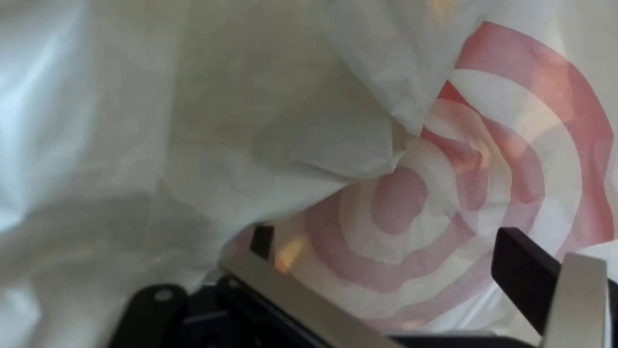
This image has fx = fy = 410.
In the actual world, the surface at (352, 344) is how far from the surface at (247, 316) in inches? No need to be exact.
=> Straight line: 1 inch.
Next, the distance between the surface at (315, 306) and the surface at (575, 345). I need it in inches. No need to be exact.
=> About 2 inches apart.
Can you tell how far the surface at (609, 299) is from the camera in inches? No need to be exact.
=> I'd say 4 inches.
